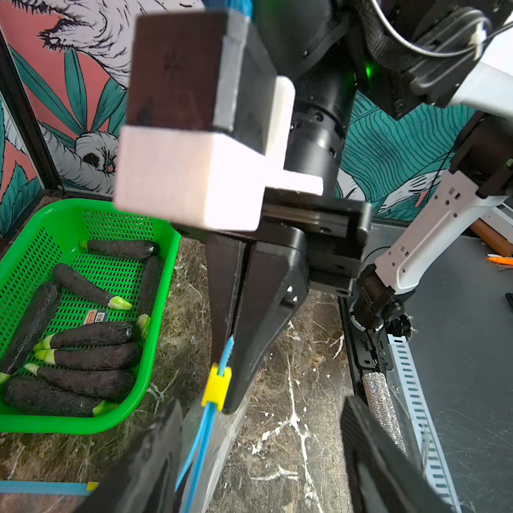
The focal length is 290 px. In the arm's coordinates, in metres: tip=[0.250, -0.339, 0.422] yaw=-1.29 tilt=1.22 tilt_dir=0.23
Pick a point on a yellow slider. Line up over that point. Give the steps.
Yellow slider: pixel (216, 388)
Spot straight below the gripper: (226, 503)
Error right in the image ≈ -0.015 m
Error up in the image ≈ 0.015 m
Image right, in the arm's axes = (cos(yaw), sin(yaw)) = (cos(-1.29), sin(-1.29)) = (0.277, -0.961)
Image up, in the arm's axes = (-sin(yaw), cos(yaw)) = (0.961, 0.277)
Move = error right × image right + error up × image up = -0.015 × (0.277, -0.961) + 0.015 × (0.961, 0.277) = (0.010, 0.019) m
New position = tip + move = (0.250, -0.339) + (0.010, 0.019) = (0.260, -0.320) m
Length of the move = √(0.010² + 0.019²) = 0.021 m
Already lined up (within 0.02 m)? 0.021 ≥ 0.02, so no
